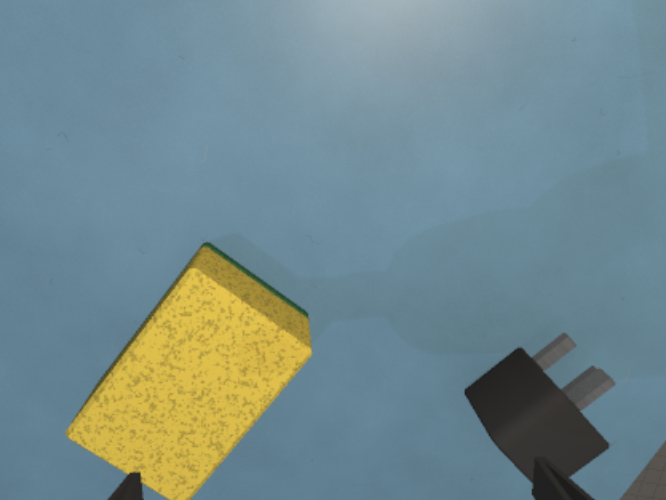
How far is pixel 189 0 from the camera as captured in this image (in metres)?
0.196

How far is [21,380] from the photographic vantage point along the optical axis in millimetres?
237

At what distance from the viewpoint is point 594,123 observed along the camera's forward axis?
225 mm

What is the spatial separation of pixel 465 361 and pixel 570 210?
0.272 feet

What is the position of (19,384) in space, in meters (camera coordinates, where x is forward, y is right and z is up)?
(0.237, -0.145, -0.061)

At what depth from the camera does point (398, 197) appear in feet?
0.744

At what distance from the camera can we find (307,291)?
0.236 metres

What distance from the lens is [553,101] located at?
0.724ft

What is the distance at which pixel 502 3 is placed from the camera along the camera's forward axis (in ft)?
0.680

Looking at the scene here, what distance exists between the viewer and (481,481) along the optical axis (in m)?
0.273

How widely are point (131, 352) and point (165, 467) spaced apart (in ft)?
0.168

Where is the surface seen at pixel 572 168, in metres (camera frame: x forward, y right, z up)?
(0.230, 0.102, 0.035)
